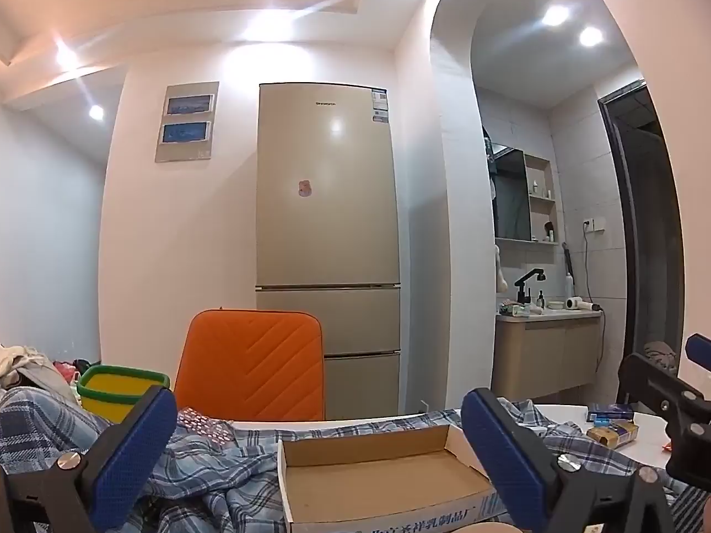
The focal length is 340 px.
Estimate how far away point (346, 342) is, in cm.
119.9
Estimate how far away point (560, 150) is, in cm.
181.6
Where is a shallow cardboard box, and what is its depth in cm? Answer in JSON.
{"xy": [359, 493], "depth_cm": 32.6}
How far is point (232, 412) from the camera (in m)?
0.743
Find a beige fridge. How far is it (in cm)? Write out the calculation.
Position in the image: (325, 170)
Endpoints: (257, 251), (398, 251)
Apparent span = 398 − 257 = 141 px
True span ≈ 51.1 cm
Distance = focal length × true span / apparent span = 340 × 51.1 / 141 = 123.2 cm
